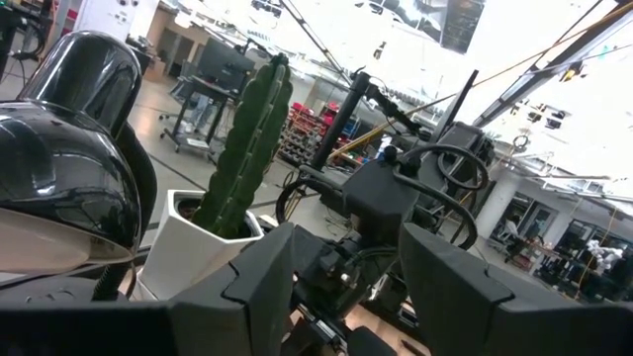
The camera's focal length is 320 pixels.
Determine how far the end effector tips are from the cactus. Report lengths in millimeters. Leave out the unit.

306

